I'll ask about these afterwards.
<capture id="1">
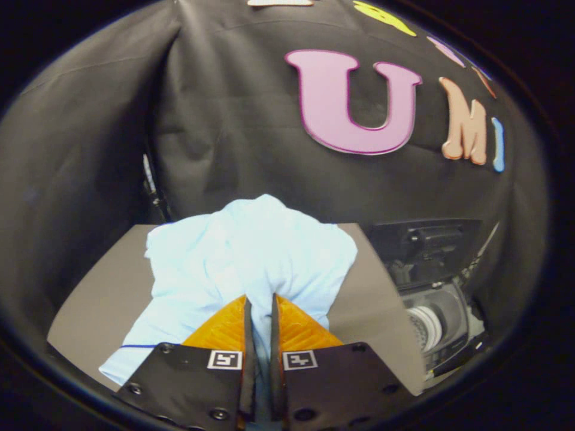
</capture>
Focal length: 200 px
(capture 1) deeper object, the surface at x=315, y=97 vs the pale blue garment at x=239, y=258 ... the surface at x=315, y=97
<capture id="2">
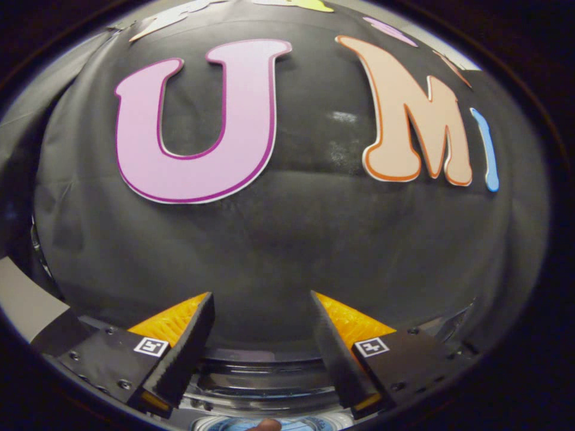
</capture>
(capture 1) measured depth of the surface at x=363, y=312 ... 0.14 metres
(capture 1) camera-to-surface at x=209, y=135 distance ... 0.38 metres
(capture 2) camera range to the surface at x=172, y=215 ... 0.27 metres
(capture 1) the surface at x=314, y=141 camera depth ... 0.41 metres
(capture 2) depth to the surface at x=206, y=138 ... 0.24 metres
